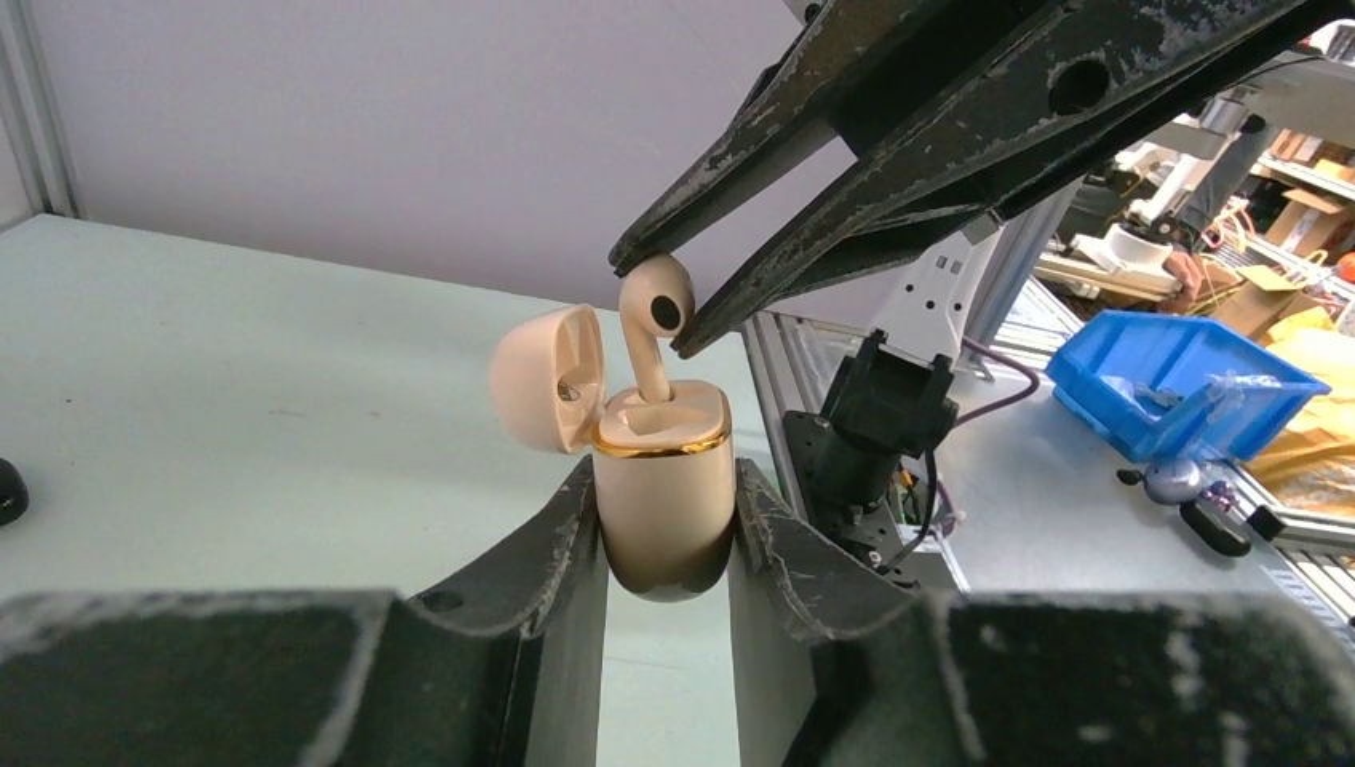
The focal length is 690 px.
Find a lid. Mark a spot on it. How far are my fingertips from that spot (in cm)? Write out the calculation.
Where the fingertips would meet: at (675, 472), depth: about 14.9 cm
Lid: at (548, 384), depth: about 10.3 cm
Forward = object depth - fingertip depth = 10.3 - 14.9 = -4.6 cm
Right of the fingertips: about -1.8 cm
Down from the fingertips: about -1.9 cm
Straight-line distance = sqrt(forward^2 + right^2 + down^2) = sqrt((-4.6)^2 + (-1.8)^2 + (-1.9)^2) = 5.3 cm
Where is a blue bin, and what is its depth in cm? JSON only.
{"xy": [1144, 371], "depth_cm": 86.0}
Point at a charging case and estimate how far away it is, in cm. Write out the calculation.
Pixel: (660, 443)
Edge pixels: (542, 315), (726, 560)
Span in the image = sqrt((726 - 542)^2 + (560 - 315)^2) = 306 px
Real span: about 4.9 cm
Distance = focal length * real span / span in the image = 690 * 4.9 / 306 = 11.0 cm
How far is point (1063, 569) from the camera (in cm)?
56.6
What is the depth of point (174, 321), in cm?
56.8
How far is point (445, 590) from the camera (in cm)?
7.8
